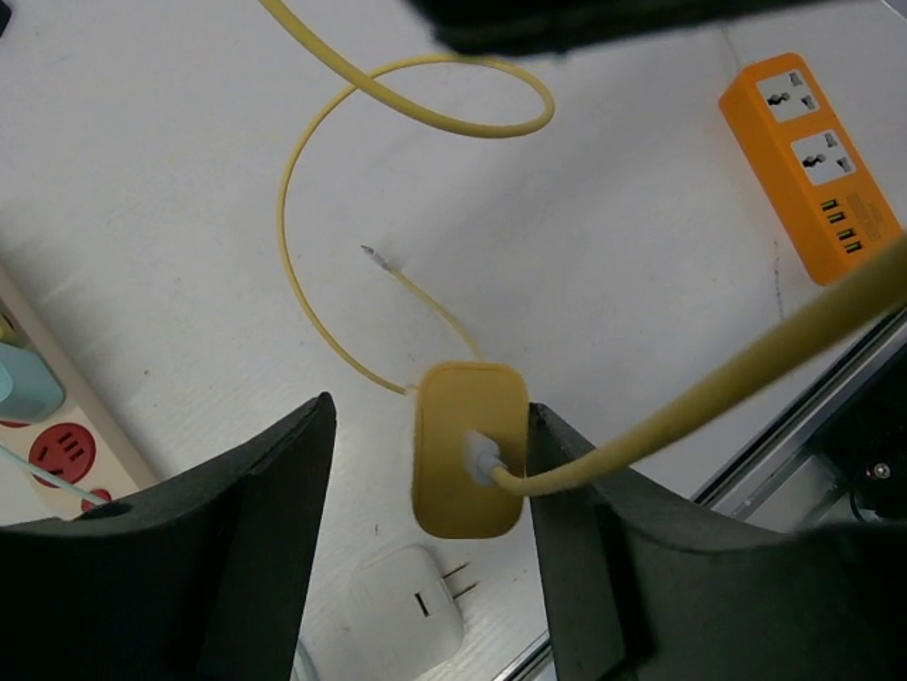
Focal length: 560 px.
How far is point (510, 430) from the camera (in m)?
0.132
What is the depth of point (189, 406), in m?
0.352
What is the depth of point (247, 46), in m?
0.410
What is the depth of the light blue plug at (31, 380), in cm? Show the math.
Actual size ≈ 4.0 cm
Edge pixels: (31, 352), (31, 422)
Size in the image = 422 - 352 = 70 px
Distance = focal length · actual size / size in the image = 560 · 4.0 / 70 = 32.0 cm
